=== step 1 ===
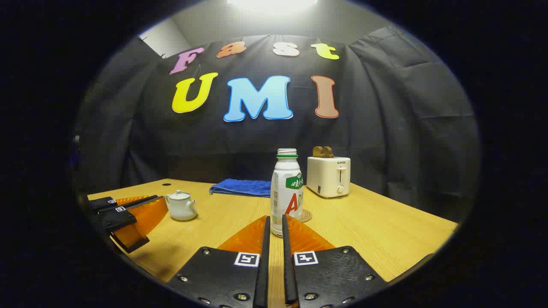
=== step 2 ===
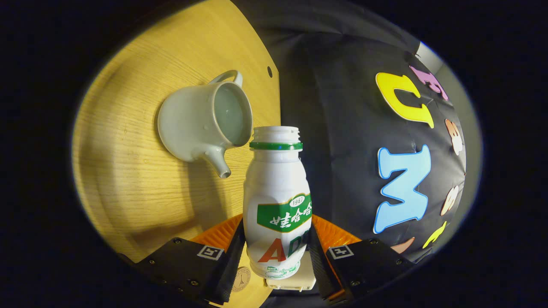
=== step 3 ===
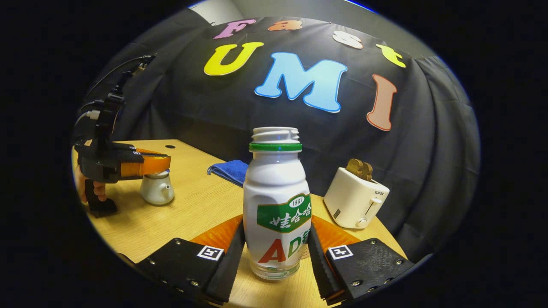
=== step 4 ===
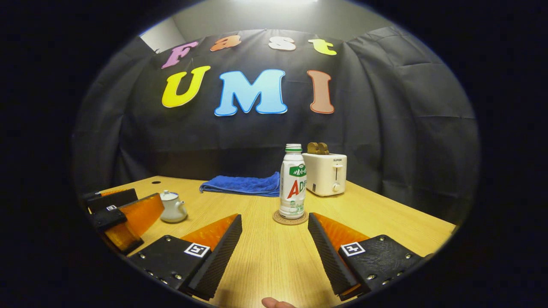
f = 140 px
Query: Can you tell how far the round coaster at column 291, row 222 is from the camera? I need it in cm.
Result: ~26.5 centimetres
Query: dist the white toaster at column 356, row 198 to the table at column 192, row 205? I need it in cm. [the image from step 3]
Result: ~36.0 centimetres
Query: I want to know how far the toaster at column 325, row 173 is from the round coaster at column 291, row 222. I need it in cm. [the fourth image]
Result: ~20.6 centimetres
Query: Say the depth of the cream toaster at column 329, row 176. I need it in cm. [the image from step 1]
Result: ~40.6 centimetres
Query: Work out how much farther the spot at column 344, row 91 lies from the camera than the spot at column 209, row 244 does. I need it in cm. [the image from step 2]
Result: ~30.9 centimetres
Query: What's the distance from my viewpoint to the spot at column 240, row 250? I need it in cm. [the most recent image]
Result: ~16.6 centimetres
